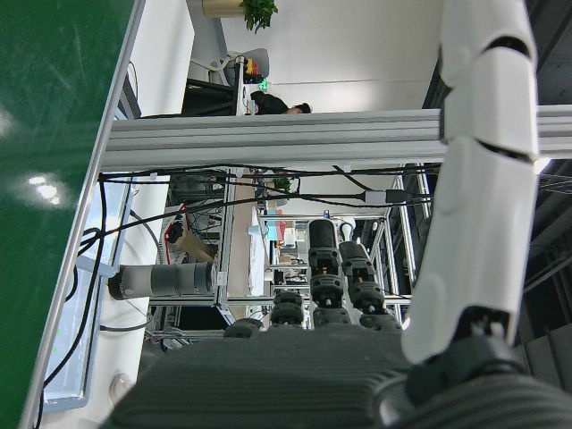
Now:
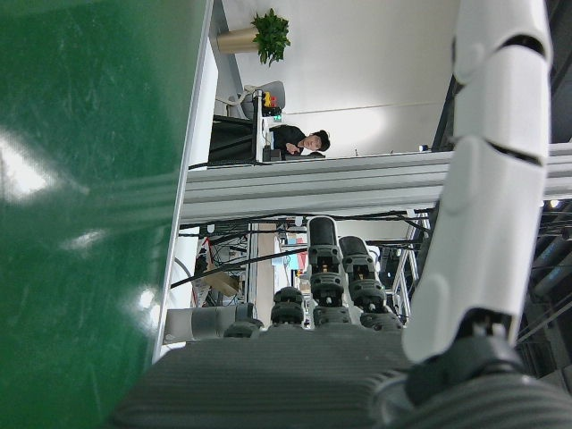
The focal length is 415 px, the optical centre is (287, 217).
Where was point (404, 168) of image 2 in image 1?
[341, 123]
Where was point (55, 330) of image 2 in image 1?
out of view
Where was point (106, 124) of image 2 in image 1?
[2, 43]
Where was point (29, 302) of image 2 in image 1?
out of view
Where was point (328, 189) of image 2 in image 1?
[267, 141]
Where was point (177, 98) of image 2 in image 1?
[103, 35]
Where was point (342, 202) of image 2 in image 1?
[280, 154]
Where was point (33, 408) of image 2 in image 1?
out of view
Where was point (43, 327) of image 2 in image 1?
out of view
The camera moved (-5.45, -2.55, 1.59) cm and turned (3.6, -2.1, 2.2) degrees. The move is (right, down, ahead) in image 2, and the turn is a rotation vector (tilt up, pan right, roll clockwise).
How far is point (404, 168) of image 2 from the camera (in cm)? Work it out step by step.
In image 1: (341, 123)
Lens distortion: small
With the camera's turn undone = (341, 123) rotated by (-3.6, 2.1, -2.2) degrees = (353, 147)
Parallax in x = 353 - 404 = -51 px
Pixels from centre = 353 - 287 = 66 px
Depth = (focal length × move right - pixels from centre × move ahead) / parallax = (415 × (-5.45) - 66 × 1.59) / (-51) = (-2261.75 - 104.94) / (-51) = -2366.69 / (-51) = 46.4 cm
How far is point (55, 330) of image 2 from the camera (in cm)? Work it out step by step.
In image 1: out of view, so can't triangulate
Depth by eye ≈ 16.5 cm
